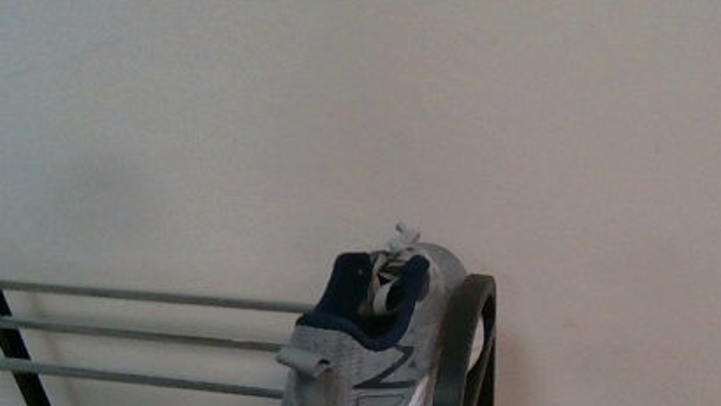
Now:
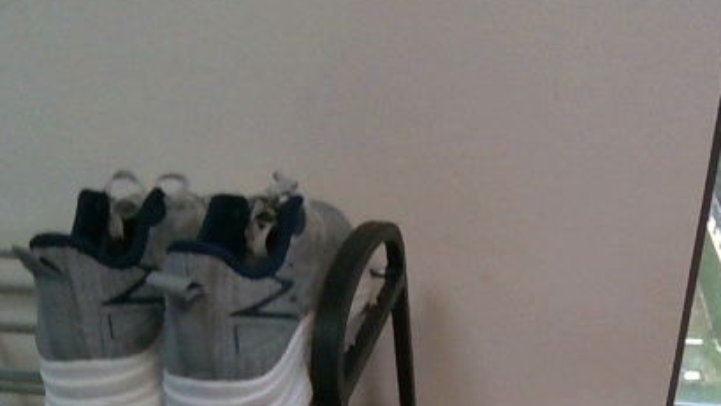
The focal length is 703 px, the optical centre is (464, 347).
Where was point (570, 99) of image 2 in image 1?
[579, 101]
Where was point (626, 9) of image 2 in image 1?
[637, 12]
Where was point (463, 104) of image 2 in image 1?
[471, 105]
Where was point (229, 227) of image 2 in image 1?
moved
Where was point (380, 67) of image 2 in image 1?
[389, 67]
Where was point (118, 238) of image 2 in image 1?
moved
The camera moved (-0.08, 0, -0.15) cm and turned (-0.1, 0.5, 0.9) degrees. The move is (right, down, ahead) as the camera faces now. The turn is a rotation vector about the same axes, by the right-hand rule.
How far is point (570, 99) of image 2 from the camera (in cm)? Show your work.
In image 1: (579, 101)
Lens distortion: small
Without the rotation = (579, 101) rotated by (0.1, -0.5, -0.9) degrees = (569, 98)
Parallax in x = 569 - 570 = -1 px, too small to triangulate
Depth ≈ 51.2 cm
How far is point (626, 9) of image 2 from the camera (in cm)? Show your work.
In image 1: (637, 12)
Lens distortion: small
Without the rotation = (637, 12) rotated by (0.1, -0.5, -0.9) degrees = (625, 9)
Parallax in x = 625 - 626 = -1 px, too small to triangulate
Depth ≈ 47.5 cm
